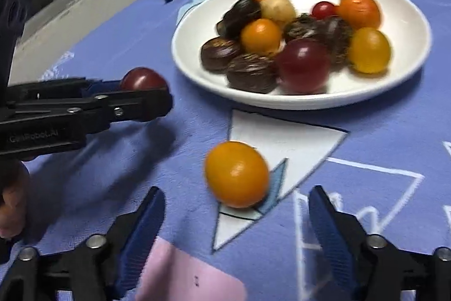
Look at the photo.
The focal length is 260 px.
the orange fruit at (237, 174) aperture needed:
3.6 centimeters
